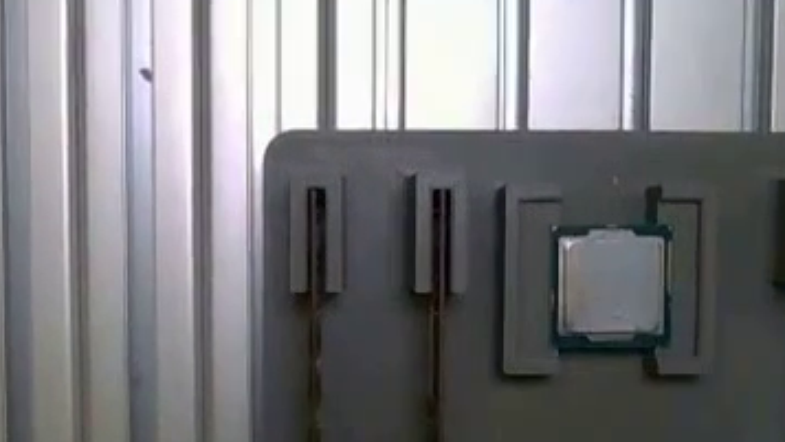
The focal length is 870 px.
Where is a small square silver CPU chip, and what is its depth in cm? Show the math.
Position in the image: (612, 269)
Endpoints: (612, 227), (612, 348)
Size in the image = 348 - 227 = 121 px
True size ≈ 3.6 cm
Depth = focal length × true size / size in the image = 870 × 3.6 / 121 = 25.9 cm
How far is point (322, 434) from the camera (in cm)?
27.3
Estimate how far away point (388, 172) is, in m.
0.267
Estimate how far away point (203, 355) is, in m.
0.279
